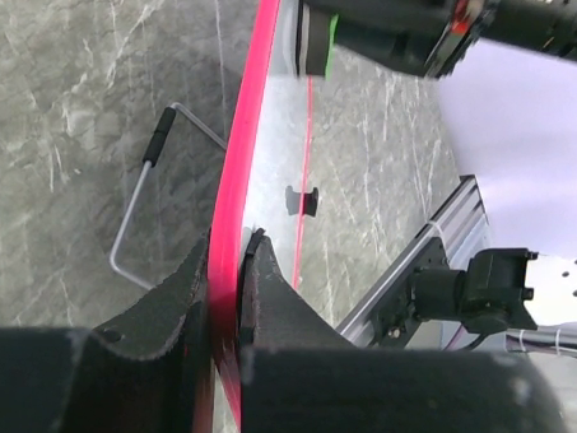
depth of pixel column 547, row 222
Measure in centimeters. Number only.
82.3
Is pixel column 135, row 168 nearer to the point the photo was taken from than pixel column 312, row 175? True or false?
True
Less than 90 centimetres between the lens and pixel column 170, row 217? True or false?
True
Kindly provide the distance between pixel column 501, row 222 and pixel column 547, row 222. Measure in centimeters. Number only.
6.9
How distant is pixel column 312, row 175 from pixel column 33, row 278, in centimeters? Number only.
29.7
Give me the depth of pixel column 4, row 302. Measure in centimeters. Number only.
28.6
